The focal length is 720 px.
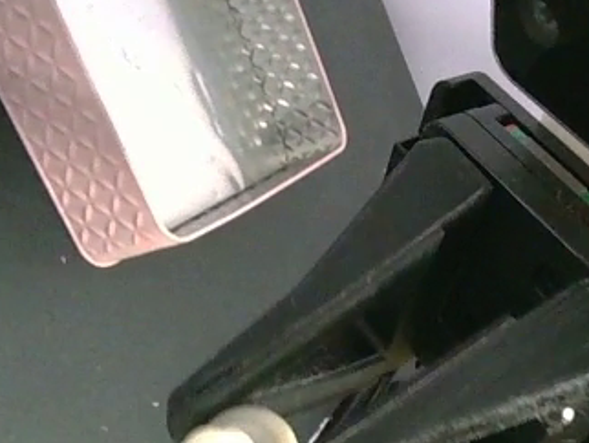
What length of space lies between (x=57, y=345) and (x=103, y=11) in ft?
0.534

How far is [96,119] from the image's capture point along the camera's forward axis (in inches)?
11.55

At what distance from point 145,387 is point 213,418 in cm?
21.6

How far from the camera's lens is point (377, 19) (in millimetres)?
617

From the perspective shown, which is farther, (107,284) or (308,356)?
(107,284)

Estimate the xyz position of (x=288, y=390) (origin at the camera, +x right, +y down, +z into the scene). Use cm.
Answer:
(-0.1, 3.5, 14.8)

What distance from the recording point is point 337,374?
161 millimetres

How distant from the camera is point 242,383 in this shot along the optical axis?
0.133 metres

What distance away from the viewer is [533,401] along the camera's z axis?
4.78 inches

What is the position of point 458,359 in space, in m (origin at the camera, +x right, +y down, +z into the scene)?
(0.030, 0.025, 0.126)

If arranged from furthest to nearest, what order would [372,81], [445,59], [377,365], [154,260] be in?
[445,59]
[372,81]
[154,260]
[377,365]

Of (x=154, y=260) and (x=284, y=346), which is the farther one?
(x=154, y=260)

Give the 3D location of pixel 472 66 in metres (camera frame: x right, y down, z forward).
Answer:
(0.166, -0.143, 0.662)

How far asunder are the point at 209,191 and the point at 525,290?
0.883ft

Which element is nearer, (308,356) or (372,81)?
(308,356)

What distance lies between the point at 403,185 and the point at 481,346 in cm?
3.9

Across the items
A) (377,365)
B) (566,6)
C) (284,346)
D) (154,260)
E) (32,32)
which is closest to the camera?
(566,6)

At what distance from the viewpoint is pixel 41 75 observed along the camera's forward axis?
30.0cm

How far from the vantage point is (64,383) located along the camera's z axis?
1.004 ft

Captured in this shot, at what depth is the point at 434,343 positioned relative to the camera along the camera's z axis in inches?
7.08

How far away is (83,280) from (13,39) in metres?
0.100

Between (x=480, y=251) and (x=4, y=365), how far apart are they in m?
0.205

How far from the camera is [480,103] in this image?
6.82 inches
